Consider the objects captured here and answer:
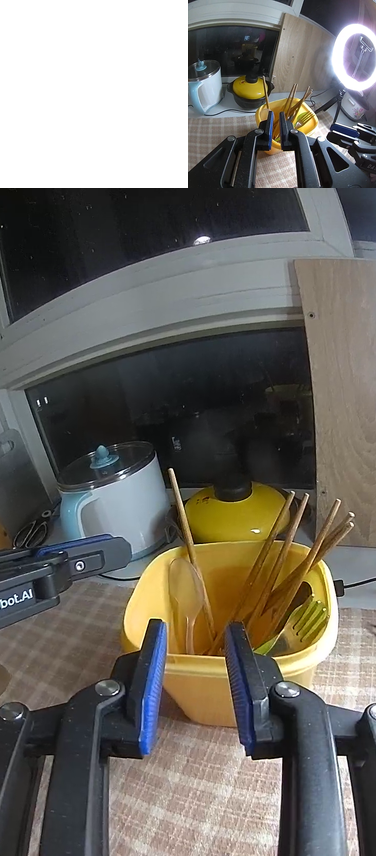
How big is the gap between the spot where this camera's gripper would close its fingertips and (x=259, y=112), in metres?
0.06

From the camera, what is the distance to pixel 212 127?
0.738ft

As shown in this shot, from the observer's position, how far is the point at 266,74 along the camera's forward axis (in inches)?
21.51

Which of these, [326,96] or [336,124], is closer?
[336,124]

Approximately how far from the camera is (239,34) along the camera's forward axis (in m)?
0.32

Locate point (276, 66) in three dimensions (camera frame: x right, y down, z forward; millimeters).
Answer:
(-26, -131, 403)

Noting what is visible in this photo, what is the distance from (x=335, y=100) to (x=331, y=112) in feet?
0.63

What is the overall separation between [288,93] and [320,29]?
43.4cm

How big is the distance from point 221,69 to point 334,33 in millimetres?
857

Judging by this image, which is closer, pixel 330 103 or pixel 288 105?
pixel 288 105

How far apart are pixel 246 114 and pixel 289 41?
368 mm

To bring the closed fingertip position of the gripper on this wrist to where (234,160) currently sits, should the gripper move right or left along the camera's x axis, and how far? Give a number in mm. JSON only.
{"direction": "left", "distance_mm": 25}

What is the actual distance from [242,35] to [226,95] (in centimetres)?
30.4

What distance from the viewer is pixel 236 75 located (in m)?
0.47

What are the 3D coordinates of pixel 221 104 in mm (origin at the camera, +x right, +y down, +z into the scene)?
(-257, 48, 312)

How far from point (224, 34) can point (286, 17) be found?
0.30 meters

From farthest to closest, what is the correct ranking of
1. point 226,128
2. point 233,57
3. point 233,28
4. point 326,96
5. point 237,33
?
point 326,96 > point 233,57 > point 237,33 > point 233,28 > point 226,128

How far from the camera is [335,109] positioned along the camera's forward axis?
0.53 metres

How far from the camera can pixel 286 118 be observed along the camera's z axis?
9.53 inches

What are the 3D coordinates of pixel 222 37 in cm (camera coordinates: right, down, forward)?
(-27.8, -27.0, 28.9)

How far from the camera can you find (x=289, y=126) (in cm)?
9.1

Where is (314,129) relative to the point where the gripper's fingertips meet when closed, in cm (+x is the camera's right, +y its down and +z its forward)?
(8.8, 5.4, 6.0)

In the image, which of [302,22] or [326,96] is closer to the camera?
[302,22]

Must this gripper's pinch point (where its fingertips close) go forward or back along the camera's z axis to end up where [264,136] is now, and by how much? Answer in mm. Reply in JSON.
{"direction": "back", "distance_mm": 57}

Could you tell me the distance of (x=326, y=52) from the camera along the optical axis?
48.7cm

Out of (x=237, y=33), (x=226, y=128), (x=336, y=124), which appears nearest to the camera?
(x=336, y=124)

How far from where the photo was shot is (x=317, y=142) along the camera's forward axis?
64 millimetres
